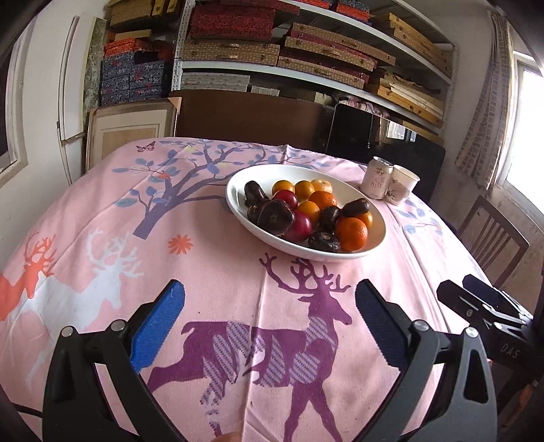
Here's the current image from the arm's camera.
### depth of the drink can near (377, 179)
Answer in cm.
42.3 centimeters

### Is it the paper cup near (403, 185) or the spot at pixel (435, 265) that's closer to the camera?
The spot at pixel (435, 265)

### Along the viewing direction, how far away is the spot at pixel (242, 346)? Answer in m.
0.157 meters

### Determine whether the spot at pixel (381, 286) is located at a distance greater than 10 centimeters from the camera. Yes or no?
Yes

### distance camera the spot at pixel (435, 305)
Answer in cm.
21.0 centimeters

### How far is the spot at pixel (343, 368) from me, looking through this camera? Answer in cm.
14.8 centimeters

